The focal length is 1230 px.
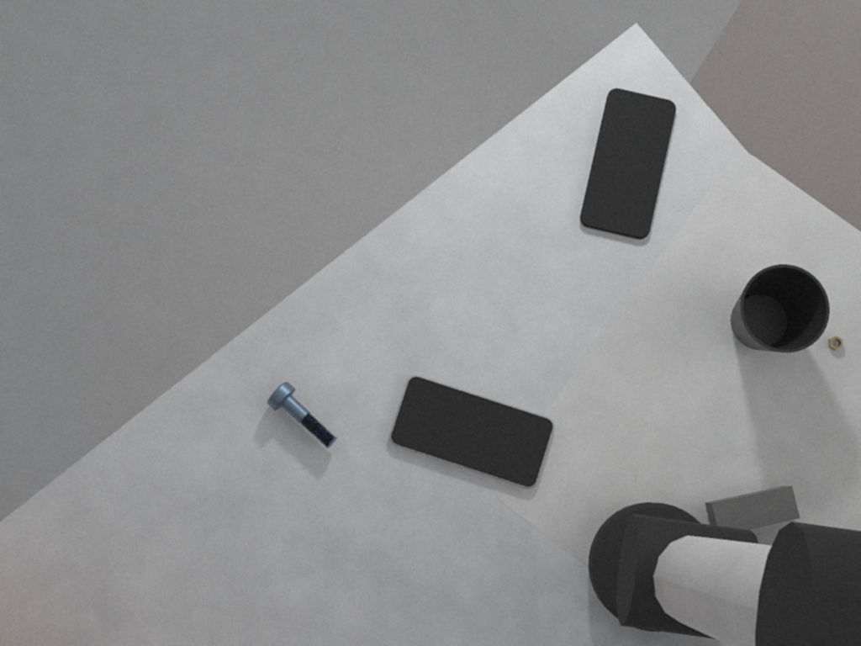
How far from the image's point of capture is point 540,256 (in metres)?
1.283

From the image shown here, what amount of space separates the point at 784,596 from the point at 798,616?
27 mm

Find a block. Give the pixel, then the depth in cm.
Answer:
(754, 509), 121.8 cm

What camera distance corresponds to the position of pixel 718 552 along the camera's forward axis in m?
0.855

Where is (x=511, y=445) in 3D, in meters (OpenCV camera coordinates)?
(0.082, 0.124, 1.249)

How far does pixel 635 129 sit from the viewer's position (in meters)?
1.293

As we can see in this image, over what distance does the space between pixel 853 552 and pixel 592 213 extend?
74.3cm

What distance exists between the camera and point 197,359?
6.863 feet

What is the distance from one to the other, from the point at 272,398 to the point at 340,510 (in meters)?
0.134

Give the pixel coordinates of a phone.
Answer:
(472,431)

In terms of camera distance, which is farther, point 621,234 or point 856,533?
point 621,234

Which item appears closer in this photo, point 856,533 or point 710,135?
point 856,533

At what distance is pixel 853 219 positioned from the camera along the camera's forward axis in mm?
1912

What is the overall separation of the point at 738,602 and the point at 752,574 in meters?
0.019

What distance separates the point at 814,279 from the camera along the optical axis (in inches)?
46.67

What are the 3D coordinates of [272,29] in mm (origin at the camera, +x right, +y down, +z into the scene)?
(-279, -515, 2169)

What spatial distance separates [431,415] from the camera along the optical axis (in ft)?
4.112

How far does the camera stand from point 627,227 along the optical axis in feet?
4.196

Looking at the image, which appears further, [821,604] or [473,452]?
[473,452]
